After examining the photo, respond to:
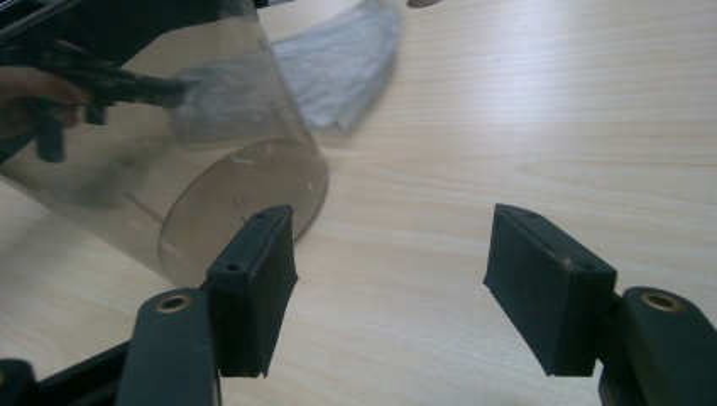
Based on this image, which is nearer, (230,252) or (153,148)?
(230,252)

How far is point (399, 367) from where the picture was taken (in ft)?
0.544

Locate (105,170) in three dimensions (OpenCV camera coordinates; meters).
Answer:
(-0.115, -0.015, 0.167)

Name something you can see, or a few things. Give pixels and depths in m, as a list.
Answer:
- container [168, 159]: 0.177 m

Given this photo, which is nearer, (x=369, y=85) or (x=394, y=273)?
(x=394, y=273)

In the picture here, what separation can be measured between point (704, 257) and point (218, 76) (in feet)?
0.753

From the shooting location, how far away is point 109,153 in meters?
0.163

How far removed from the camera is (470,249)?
192 mm

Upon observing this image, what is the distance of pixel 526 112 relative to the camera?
0.243 meters

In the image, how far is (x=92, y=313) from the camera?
0.256 metres

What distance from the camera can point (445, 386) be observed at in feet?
0.508

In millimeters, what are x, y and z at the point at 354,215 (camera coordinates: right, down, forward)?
(-2, 8, 235)

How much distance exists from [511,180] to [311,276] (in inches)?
5.05

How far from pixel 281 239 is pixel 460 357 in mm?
112

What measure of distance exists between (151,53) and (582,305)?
172 millimetres

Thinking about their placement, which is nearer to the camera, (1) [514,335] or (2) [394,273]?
(1) [514,335]

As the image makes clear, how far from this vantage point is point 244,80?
187 millimetres

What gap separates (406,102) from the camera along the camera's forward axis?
0.965 ft
